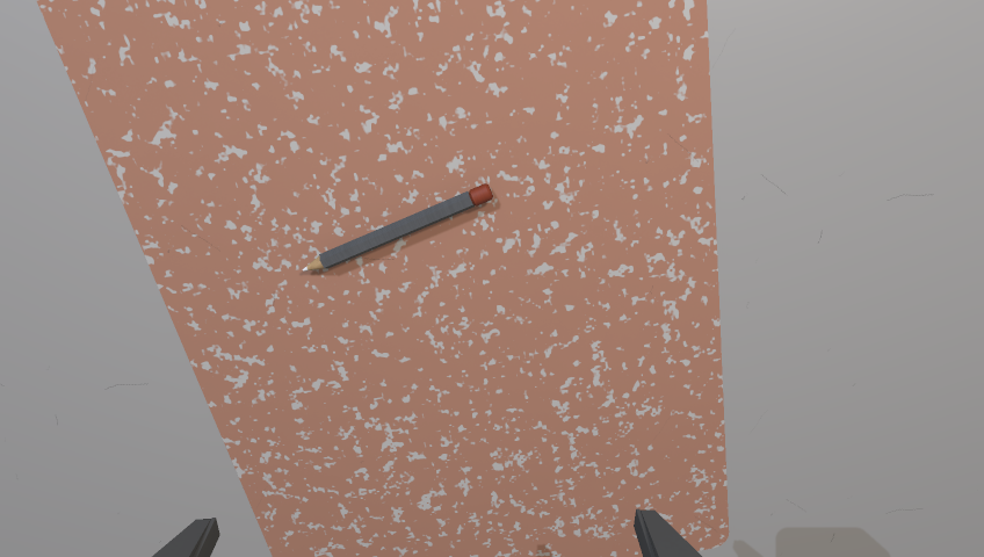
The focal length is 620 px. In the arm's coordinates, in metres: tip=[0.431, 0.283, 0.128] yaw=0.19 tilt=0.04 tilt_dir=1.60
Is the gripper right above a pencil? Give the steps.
Pencil: at (402, 228)
Where the gripper would land: (446, 274)
Error right in the image ≈ -0.018 m
Error up in the image ≈ 0.024 m
Image right, in the arm's axes = (cos(yaw), sin(yaw)) = (cos(0.19), sin(0.19)) = (0.982, 0.189)
Image up, in the arm's axes = (-sin(yaw), cos(yaw)) = (-0.189, 0.982)
Move = error right · image right + error up · image up = -0.018 · (0.982, 0.189) + 0.024 · (-0.189, 0.982) = (-0.022, 0.020) m
Target = tip + move = (0.431, 0.283) + (-0.022, 0.020) = (0.409, 0.303) m
Length of the move = √((-0.022)² + 0.020²) = 0.030 m
Lined up (within 0.02 m)? 0.030 ≥ 0.02, so no
